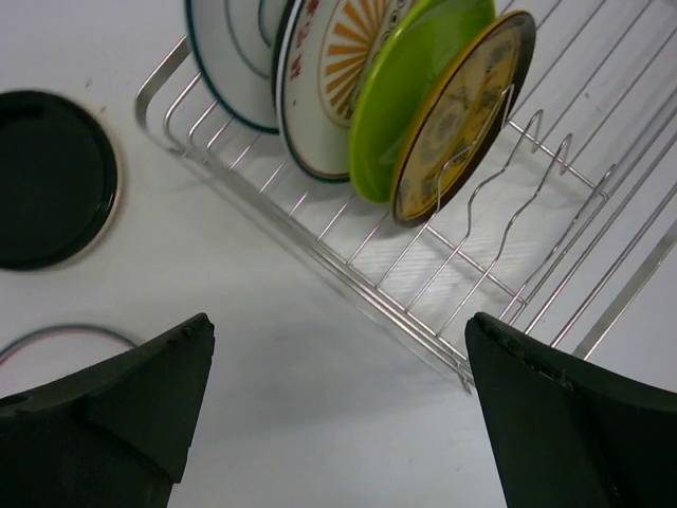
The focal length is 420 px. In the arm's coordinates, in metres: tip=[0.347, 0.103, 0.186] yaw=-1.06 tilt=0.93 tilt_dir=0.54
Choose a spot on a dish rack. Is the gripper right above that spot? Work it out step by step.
Dish rack: at (349, 275)
Going straight down, the gripper lands at: (349, 307)
Offset right in the picture ≈ 0.001 m
Offset up in the picture ≈ 0.026 m
Picture right, in the arm's axes = (cos(yaw), sin(yaw)) = (cos(-1.06), sin(-1.06)) = (0.489, -0.872)
Picture up, in the arm's axes = (-sin(yaw), cos(yaw)) = (0.872, 0.489)
Move = offset right × picture right + offset up × picture up = 0.001 × (0.489, -0.872) + 0.026 × (0.872, 0.489) = (0.023, 0.012) m
New position = tip + move = (0.347, 0.103) + (0.023, 0.012) = (0.370, 0.115) m
Length of the move = √(0.023² + 0.012²) = 0.026 m
Lined up (within 0.02 m)? 0.026 ≥ 0.02, so no
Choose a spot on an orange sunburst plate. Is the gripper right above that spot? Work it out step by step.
Orange sunburst plate: at (328, 74)
Going straight down, the gripper lands at: (349, 307)
Offset right in the picture ≈ -0.007 m
Offset up in the picture ≈ 0.138 m
Picture right, in the arm's axes = (cos(yaw), sin(yaw)) = (cos(-1.06), sin(-1.06)) = (0.489, -0.872)
Picture up, in the arm's axes = (-sin(yaw), cos(yaw)) = (0.872, 0.489)
Move = offset right × picture right + offset up × picture up = -0.007 × (0.489, -0.872) + 0.138 × (0.872, 0.489) = (0.117, 0.074) m
New position = tip + move = (0.347, 0.103) + (0.117, 0.074) = (0.464, 0.177) m
Length of the move = √(0.117² + 0.074²) = 0.138 m
Lined up (within 0.02 m)? 0.138 ≥ 0.02, so no
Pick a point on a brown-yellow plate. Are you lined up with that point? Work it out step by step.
Brown-yellow plate: at (465, 116)
Going straight down, the gripper lands at: (349, 307)
Offset right in the picture ≈ 0.085 m
Offset up in the picture ≈ 0.133 m
Picture right, in the arm's axes = (cos(yaw), sin(yaw)) = (cos(-1.06), sin(-1.06)) = (0.489, -0.872)
Picture up, in the arm's axes = (-sin(yaw), cos(yaw)) = (0.872, 0.489)
Move = offset right × picture right + offset up × picture up = 0.085 × (0.489, -0.872) + 0.133 × (0.872, 0.489) = (0.158, -0.009) m
New position = tip + move = (0.347, 0.103) + (0.158, -0.009) = (0.505, 0.094) m
Length of the move = √(0.158² + (-0.009)²) = 0.158 m
Lined up (within 0.02 m)? 0.158 ≥ 0.02, so no
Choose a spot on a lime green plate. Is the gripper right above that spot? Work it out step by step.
Lime green plate: at (407, 95)
Going straight down, the gripper lands at: (349, 307)
Offset right in the picture ≈ 0.039 m
Offset up in the picture ≈ 0.129 m
Picture right, in the arm's axes = (cos(yaw), sin(yaw)) = (cos(-1.06), sin(-1.06)) = (0.489, -0.872)
Picture up, in the arm's axes = (-sin(yaw), cos(yaw)) = (0.872, 0.489)
Move = offset right × picture right + offset up × picture up = 0.039 × (0.489, -0.872) + 0.129 × (0.872, 0.489) = (0.132, 0.029) m
New position = tip + move = (0.347, 0.103) + (0.132, 0.029) = (0.479, 0.132) m
Length of the move = √(0.132² + 0.029²) = 0.135 m
Lined up (within 0.02 m)? 0.135 ≥ 0.02, so no
